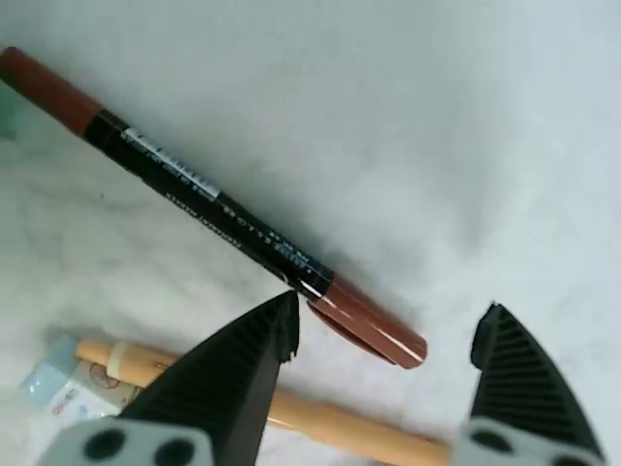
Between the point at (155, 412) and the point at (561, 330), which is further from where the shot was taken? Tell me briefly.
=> Probably the point at (561, 330).
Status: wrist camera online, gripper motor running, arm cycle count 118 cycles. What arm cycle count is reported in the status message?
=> The reported arm cycle count is 118 cycles.
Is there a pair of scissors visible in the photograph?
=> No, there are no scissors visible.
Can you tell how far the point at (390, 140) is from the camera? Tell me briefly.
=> Looks like 14.5cm.
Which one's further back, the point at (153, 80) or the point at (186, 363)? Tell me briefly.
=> It would be the point at (153, 80).
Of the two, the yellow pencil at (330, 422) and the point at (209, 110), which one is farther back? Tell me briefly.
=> The yellow pencil at (330, 422) is further.
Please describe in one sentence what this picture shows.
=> The picture shows an open gripper with two dark fingers above a pale surface, on which lie a black marker with reddish-brown ends, an orange pen-like stick and a small translucent item with a light blue part.
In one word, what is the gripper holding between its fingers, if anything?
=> Nothing
